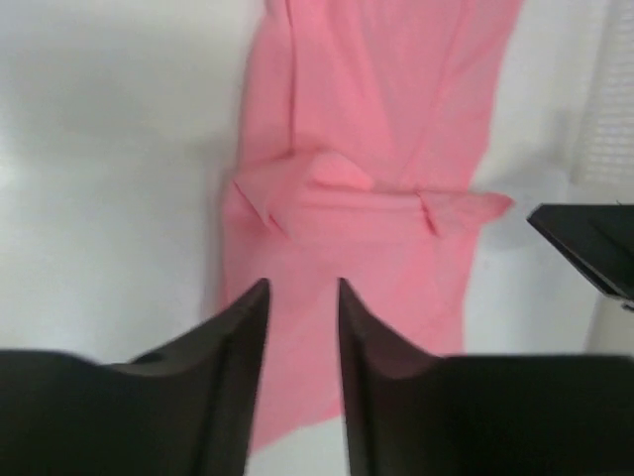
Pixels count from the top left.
how much farther the surface at (x=565, y=161) is than the surface at (x=77, y=98) = 284 mm
how much farther the surface at (x=569, y=276) is than the surface at (x=52, y=18) = 386 mm
sensor-to-surface at (x=190, y=193) distance = 210 mm
